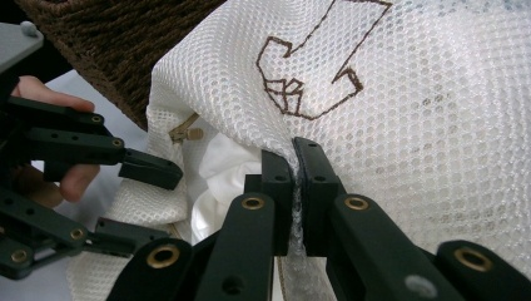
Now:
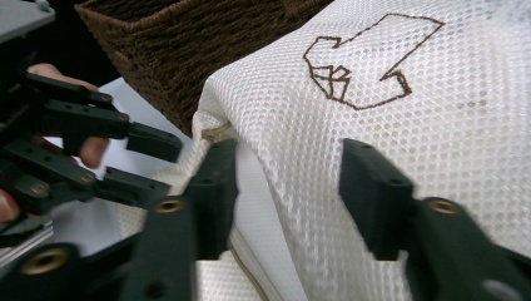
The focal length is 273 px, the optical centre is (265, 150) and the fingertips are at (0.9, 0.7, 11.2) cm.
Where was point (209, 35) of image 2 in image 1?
[156, 18]
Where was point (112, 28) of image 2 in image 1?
[41, 11]
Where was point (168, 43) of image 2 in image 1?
[107, 27]
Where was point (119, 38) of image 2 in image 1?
[52, 23]
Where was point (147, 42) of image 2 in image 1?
[80, 26]
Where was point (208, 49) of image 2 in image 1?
[157, 34]
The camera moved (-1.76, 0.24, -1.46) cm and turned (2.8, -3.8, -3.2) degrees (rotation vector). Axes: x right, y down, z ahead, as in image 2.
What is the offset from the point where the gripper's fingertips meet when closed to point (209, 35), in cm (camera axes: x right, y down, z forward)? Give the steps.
In image 1: (156, 18)
Lens distortion: small
Without the rotation = (156, 18) rotated by (-2.8, 3.8, 3.2) degrees = (185, 32)
Shift in x = 185 - 209 = -24 px
Pixels from centre = 185 - 265 = -80 px
Depth = (focal length * move right - pixels from centre * move ahead) / shift = (273 * (-1.76) - (-80) * (-1.46)) / (-24) = (-480.48 - 116.8) / (-24) = -597.28 / (-24) = 24.9 cm
Right of the camera = (x - centre x) * depth / focal length = (209 - 265) * 24.9 / 273 = -5.1 cm
Down from the camera = (y - centre y) * depth / focal length = (35 - 150) * 24.9 / 273 = -10.5 cm
Offset = (right, down, depth) - fingertips = (-5.1, -10.5, 24.9) - (0.9, 0.7, 11.2) = (-6.0, -11.2, 13.7) cm
Between the fingers? no
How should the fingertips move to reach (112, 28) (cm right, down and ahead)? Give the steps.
In image 1: (41, 11)
Lens distortion: small
Without the rotation = (41, 11) rotated by (-2.8, 3.8, 3.2) degrees = (81, 23)
Shift in x = 81 - 112 = -31 px
Pixels from centre = 81 - 265 = -184 px
Depth = (focal length * move right - pixels from centre * move ahead) / shift = (273 * (-1.76) - (-184) * (-1.46)) / (-31) = (-480.48 - 268.64) / (-31) = -749.12 / (-31) = 24.2 cm
Right of the camera: about -13.7 cm
Down from the camera: about -10.9 cm
Offset = (right, down, depth) - fingertips = (-13.7, -10.9, 24.2) - (0.9, 0.7, 11.2) = (-14.6, -11.6, 13.0) cm
Between the fingers? no
